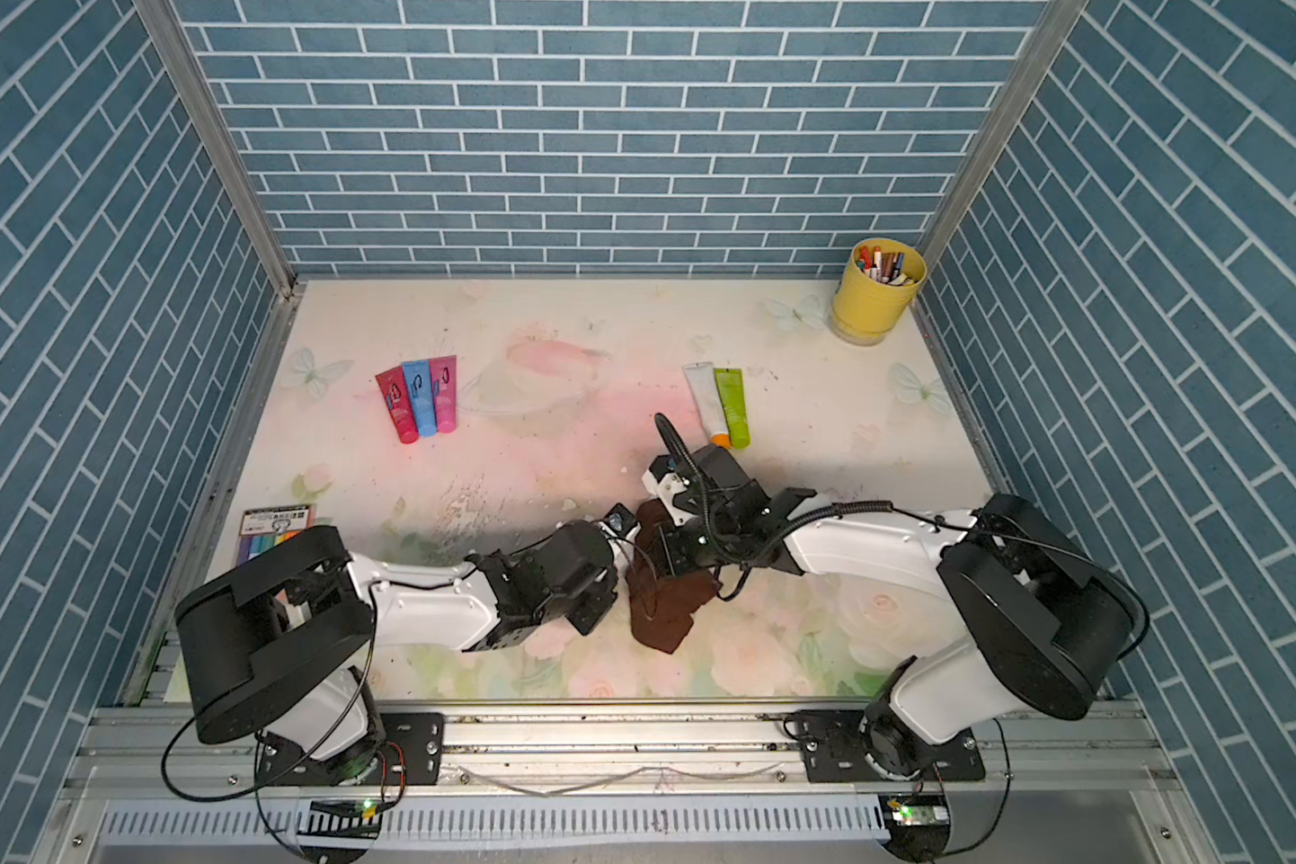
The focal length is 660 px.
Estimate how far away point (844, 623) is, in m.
0.848
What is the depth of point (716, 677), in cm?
80.7
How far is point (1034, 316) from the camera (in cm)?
96.0
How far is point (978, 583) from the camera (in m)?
0.457
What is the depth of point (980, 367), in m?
1.089
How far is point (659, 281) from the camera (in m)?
1.257
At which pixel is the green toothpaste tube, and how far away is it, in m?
(732, 382), 1.078 m
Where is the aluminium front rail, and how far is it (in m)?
(576, 755), 0.769 m
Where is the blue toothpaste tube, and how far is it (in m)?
(417, 372), 1.080 m
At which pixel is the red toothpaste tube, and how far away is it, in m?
(393, 386), 1.061 m
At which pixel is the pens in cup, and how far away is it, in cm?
(887, 266), 109.4 cm
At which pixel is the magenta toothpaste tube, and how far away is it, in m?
(443, 370), 1.081 m
